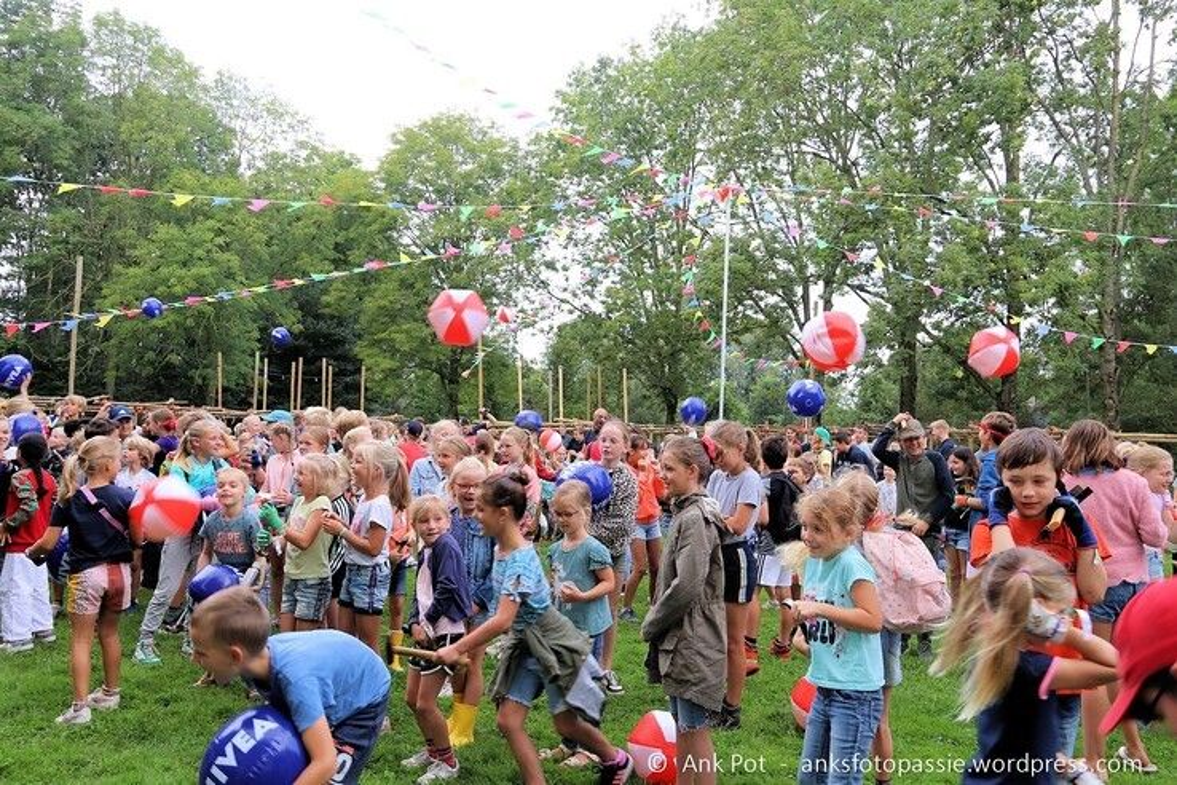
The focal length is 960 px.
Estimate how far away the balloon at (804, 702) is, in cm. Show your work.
Edges: (808, 679), (796, 725)
Real size ≈ 28.6 cm
Size in the image = √((808 − 796)² + (725 − 679)²) = 48 px
Distance = focal length × real size / size in the image = 960 × 28.6 / 48 = 572.0 cm
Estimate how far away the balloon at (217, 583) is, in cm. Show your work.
Edges: (188, 594), (238, 571)
Real size ≈ 25.1 cm
Size in the image = √((238 − 188)² + (594 − 571)²) = 55 px
Distance = focal length × real size / size in the image = 960 × 25.1 / 55 = 438.1 cm
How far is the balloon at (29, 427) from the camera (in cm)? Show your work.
Edges: (10, 427), (44, 427)
Real size ≈ 32.5 cm
Size in the image = 44 − 10 = 34 px
Distance = focal length × real size / size in the image = 960 × 32.5 / 34 = 917.6 cm
